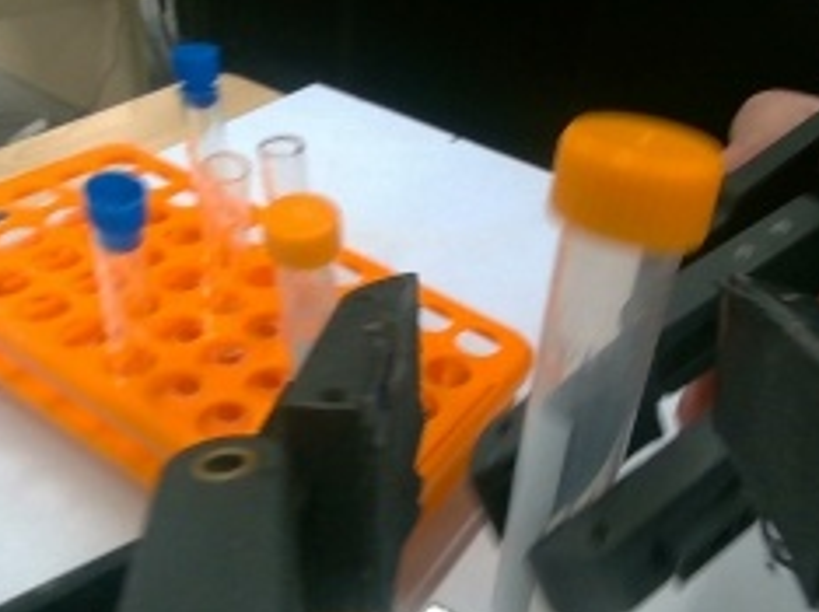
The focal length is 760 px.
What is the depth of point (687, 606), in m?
0.275
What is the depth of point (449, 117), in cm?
126.8
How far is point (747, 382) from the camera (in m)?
0.091
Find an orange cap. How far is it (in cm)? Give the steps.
Position in the image: (638, 169)
Opposite edges: (559, 158), (714, 199)
Size in the image = sqrt((714 - 559)**2 + (199 - 158)**2) = 160 px
Actual size ~ 2.0 cm
Distance = focal length * actual size / size in the image = 760 * 2.0 / 160 = 9.5 cm
